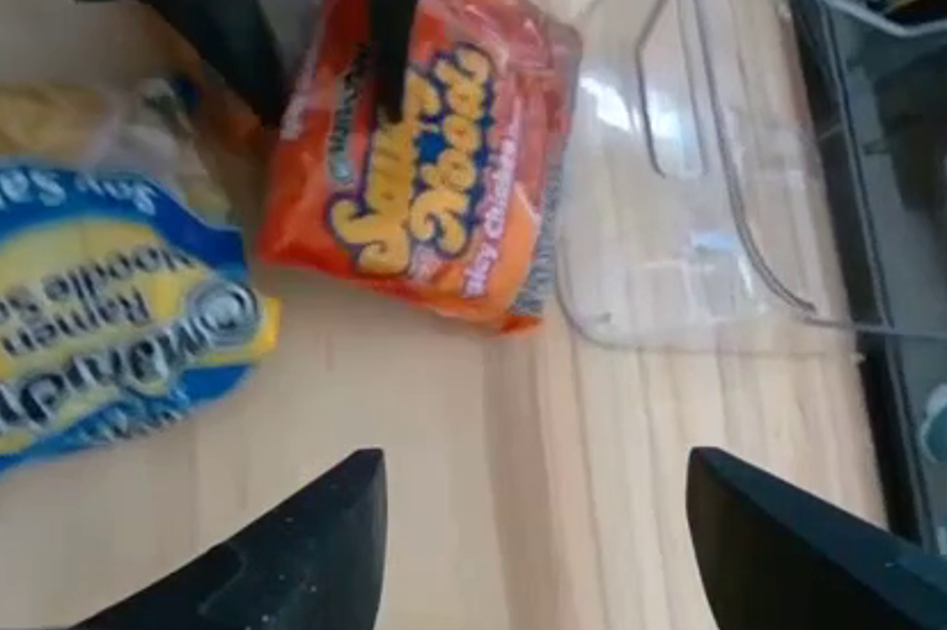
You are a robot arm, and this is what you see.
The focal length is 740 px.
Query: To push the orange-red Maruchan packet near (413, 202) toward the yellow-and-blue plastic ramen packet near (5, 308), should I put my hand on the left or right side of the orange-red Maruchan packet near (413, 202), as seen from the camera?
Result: right
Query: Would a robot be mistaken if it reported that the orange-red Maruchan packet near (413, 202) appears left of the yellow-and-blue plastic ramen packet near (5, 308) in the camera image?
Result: yes
